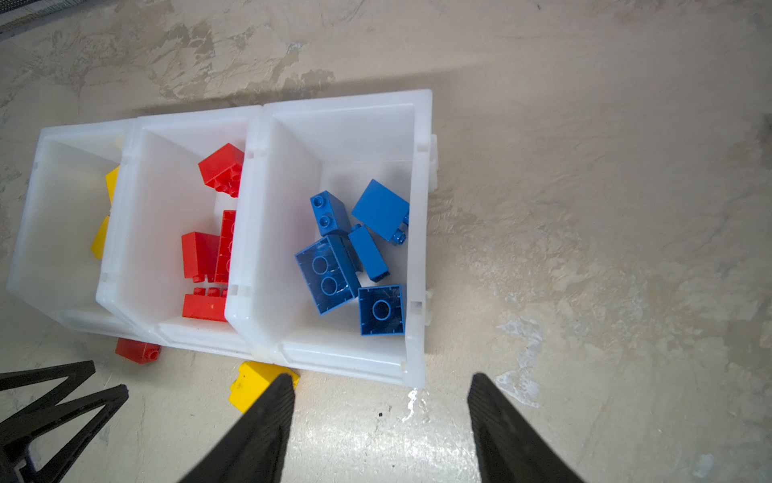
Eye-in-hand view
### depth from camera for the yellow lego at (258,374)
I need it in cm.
22 cm.

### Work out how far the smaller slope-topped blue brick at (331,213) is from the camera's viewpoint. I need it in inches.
8 in.

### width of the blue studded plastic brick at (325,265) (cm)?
4 cm.

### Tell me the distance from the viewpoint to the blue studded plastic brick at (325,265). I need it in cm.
21 cm.

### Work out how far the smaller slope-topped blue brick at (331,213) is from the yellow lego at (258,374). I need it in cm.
14 cm.

